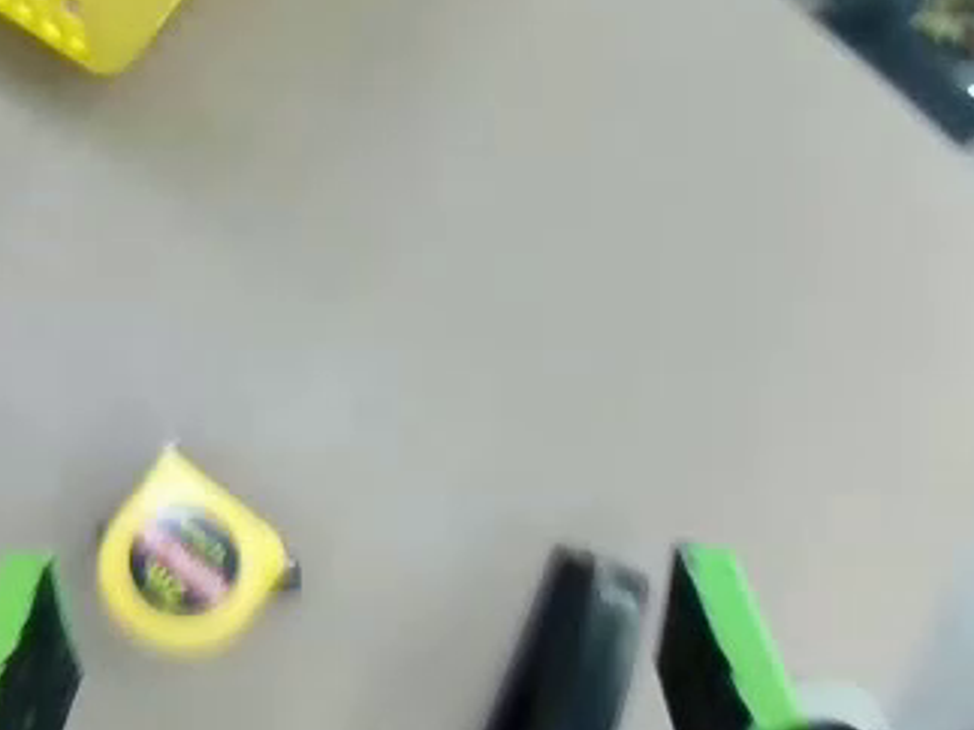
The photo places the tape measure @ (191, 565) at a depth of 36.2 centimetres.
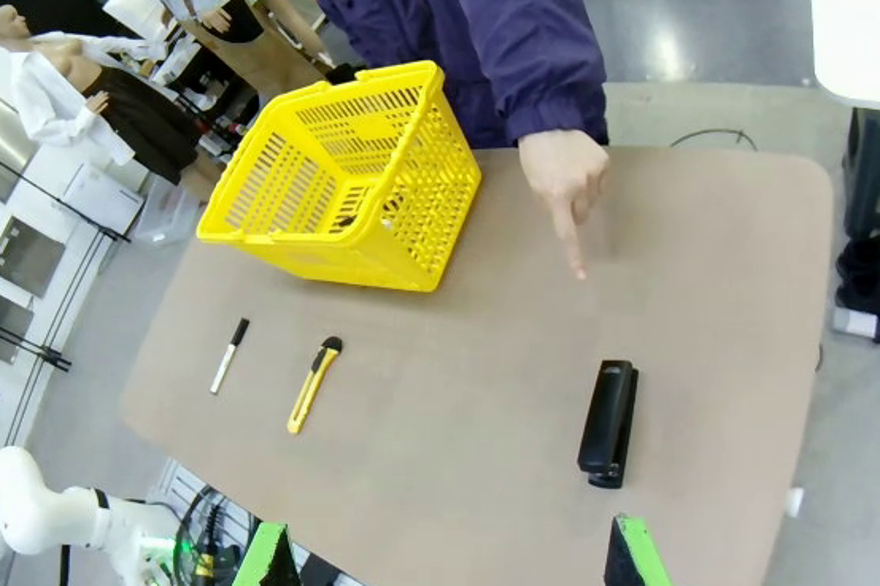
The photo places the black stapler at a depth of 50.3 centimetres.
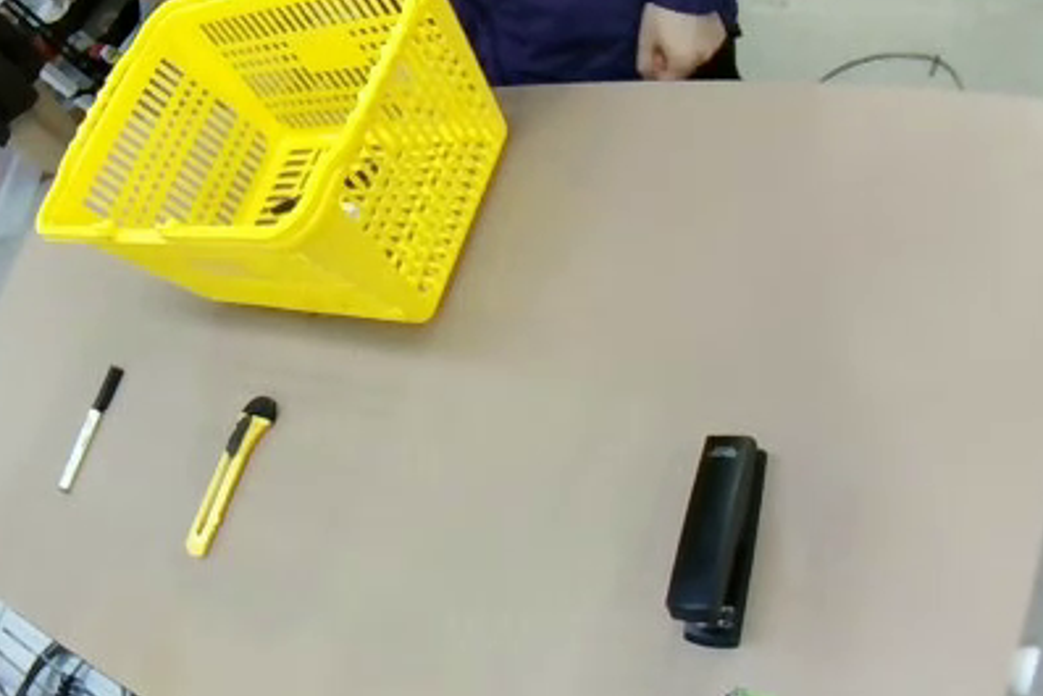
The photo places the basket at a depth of 90.9 centimetres.
